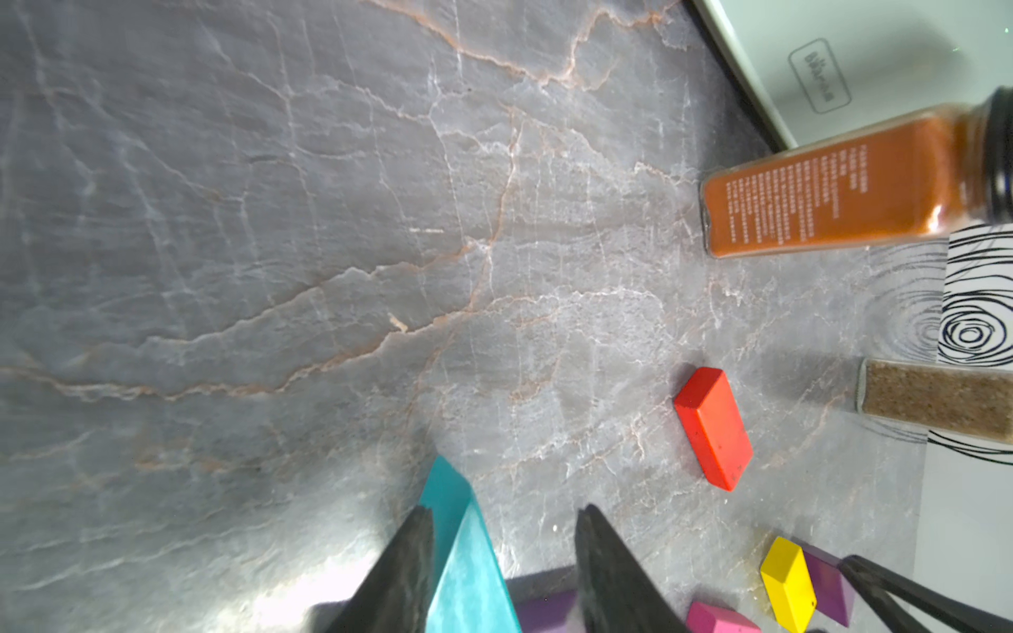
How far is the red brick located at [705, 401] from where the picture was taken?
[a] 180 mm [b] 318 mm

a

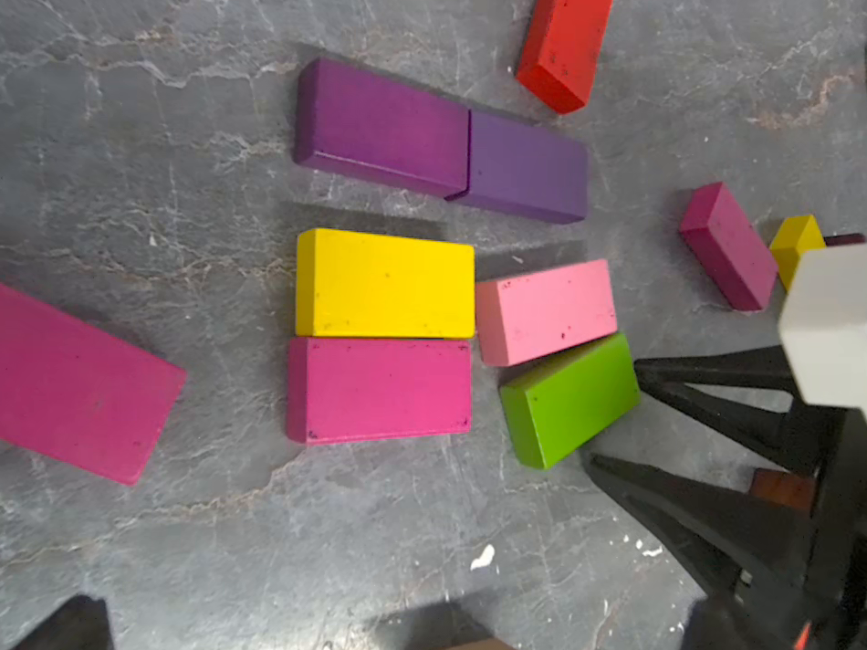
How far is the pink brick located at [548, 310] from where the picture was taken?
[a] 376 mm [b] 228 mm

b

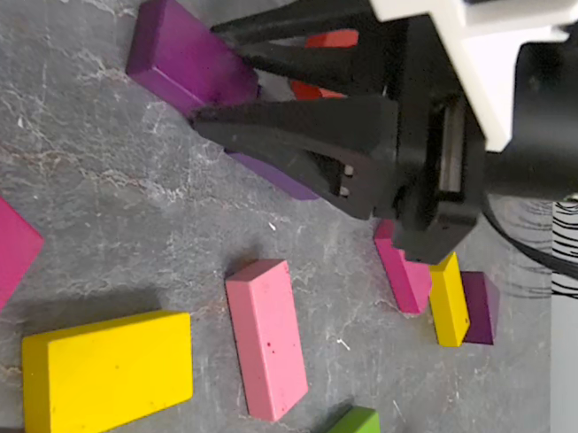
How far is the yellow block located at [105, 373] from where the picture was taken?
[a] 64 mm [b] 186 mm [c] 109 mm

b

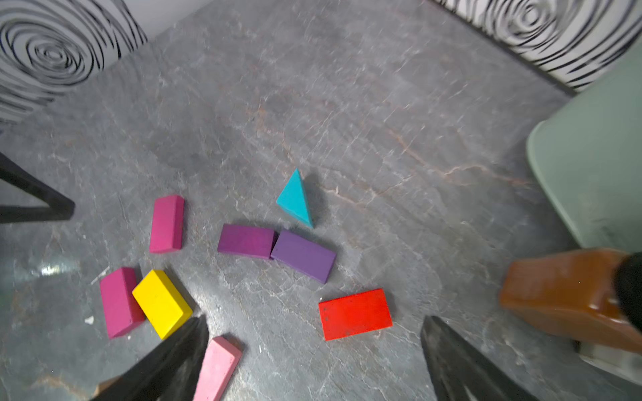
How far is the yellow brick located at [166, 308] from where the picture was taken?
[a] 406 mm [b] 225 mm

b

